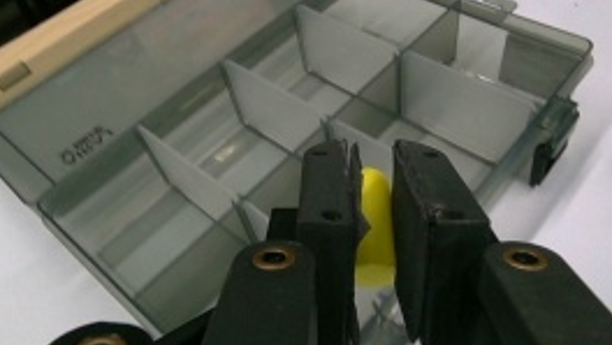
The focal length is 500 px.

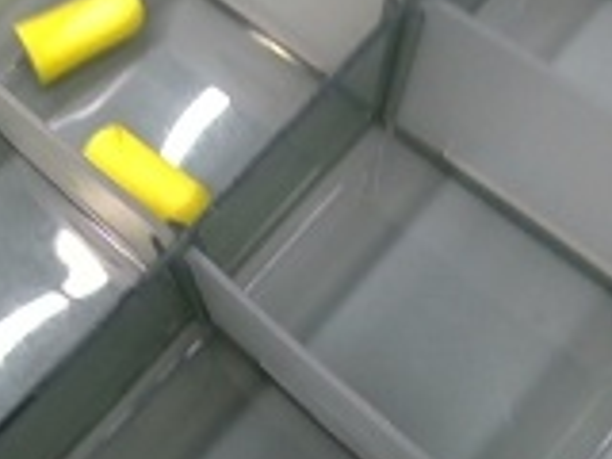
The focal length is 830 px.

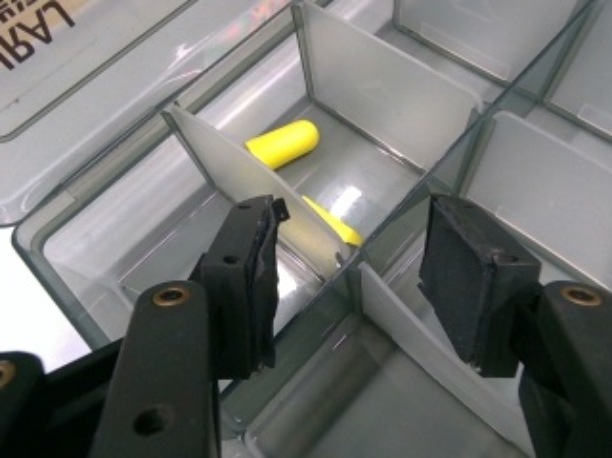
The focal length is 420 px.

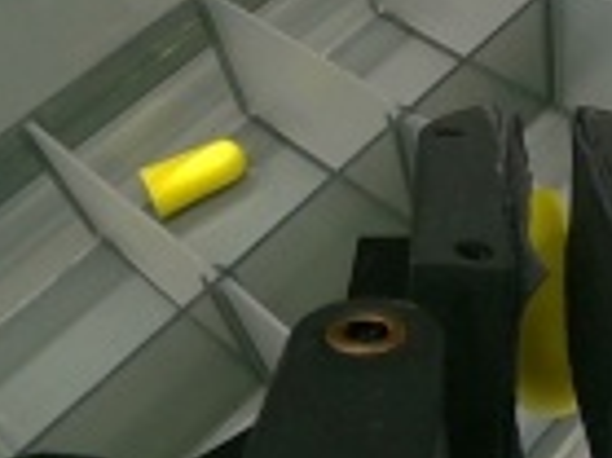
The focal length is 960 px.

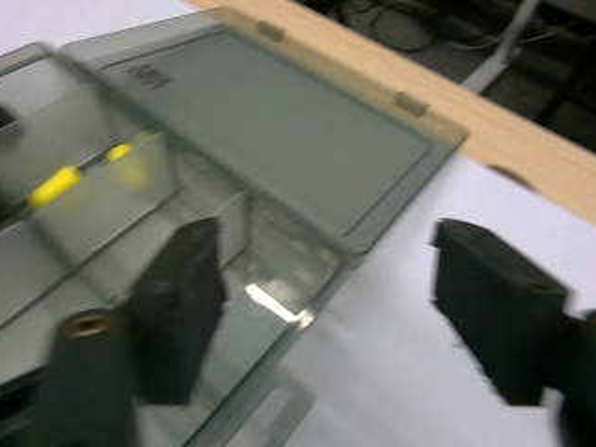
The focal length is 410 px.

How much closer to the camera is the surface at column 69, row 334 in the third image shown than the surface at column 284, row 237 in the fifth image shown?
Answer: 4.5 cm
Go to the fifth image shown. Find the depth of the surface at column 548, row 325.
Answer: Around 6.8 cm
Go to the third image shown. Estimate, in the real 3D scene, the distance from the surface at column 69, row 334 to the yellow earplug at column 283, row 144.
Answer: Around 9.0 cm
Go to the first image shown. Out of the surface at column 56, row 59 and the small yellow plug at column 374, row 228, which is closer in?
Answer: The small yellow plug at column 374, row 228
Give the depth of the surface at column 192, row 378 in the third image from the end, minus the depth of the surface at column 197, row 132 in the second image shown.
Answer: -10.9 cm
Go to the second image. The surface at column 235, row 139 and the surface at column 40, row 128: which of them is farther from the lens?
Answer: The surface at column 235, row 139
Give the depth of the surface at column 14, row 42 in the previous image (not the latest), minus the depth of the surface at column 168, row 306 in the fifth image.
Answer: 22.7 cm
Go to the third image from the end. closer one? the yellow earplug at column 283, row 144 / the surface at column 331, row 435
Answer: The surface at column 331, row 435
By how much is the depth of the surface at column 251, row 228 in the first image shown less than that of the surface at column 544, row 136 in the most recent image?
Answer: 11.1 cm
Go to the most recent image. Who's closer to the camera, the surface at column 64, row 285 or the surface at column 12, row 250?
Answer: The surface at column 12, row 250
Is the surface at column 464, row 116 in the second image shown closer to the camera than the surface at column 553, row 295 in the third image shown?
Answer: No
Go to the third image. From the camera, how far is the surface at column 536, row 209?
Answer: Around 10.8 cm
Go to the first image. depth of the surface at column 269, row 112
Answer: Around 23.0 cm
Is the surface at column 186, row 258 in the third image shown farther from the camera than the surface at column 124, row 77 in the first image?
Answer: No
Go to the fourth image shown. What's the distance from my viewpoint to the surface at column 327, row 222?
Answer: Around 18.8 cm
